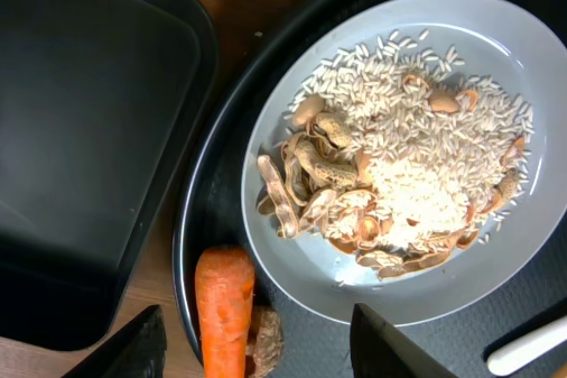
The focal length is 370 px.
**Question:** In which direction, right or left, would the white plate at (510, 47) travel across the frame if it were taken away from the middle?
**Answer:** right

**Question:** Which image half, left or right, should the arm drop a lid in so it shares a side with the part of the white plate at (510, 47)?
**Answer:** right

